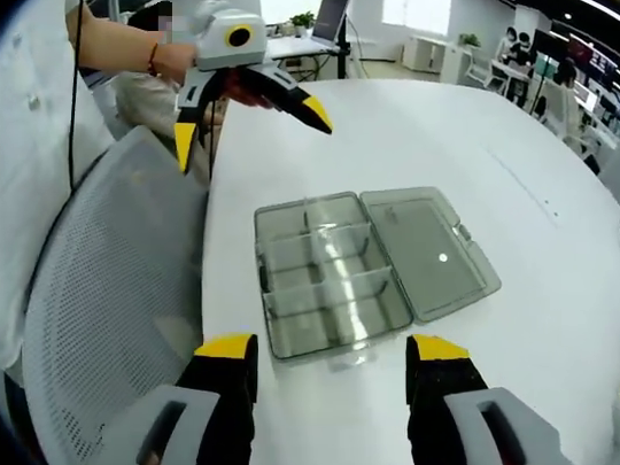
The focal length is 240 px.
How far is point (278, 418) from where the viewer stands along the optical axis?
0.168 meters

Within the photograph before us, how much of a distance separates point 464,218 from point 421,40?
4.854m

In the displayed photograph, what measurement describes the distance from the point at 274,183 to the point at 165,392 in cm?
33.5

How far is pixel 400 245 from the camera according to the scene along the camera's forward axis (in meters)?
0.248

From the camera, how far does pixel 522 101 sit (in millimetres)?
2264

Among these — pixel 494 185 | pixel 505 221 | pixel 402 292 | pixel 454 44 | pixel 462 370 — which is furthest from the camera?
pixel 454 44

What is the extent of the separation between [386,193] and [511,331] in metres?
0.230

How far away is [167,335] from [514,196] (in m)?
0.560

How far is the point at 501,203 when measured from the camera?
311 millimetres

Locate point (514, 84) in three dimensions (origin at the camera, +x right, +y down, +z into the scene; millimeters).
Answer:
(2986, -2236, 2105)

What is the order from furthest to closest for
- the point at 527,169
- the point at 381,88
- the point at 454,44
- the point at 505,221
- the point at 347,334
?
the point at 454,44
the point at 381,88
the point at 527,169
the point at 505,221
the point at 347,334

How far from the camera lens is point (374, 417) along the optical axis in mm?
162

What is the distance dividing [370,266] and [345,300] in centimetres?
4.8

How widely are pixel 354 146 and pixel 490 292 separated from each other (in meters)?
0.336

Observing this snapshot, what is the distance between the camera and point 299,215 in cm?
27.8

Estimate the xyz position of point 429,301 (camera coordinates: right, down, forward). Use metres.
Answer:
(0.111, 0.066, 0.202)

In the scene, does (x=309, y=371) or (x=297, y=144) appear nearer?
(x=309, y=371)

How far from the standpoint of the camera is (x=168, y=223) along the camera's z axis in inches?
10.97

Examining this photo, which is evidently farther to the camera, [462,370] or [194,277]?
[194,277]

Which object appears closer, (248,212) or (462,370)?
(462,370)

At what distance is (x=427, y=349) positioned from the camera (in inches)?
3.25

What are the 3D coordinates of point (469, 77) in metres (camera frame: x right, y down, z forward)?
(2.334, -2.361, 2.510)

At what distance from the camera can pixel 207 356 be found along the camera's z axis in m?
0.081
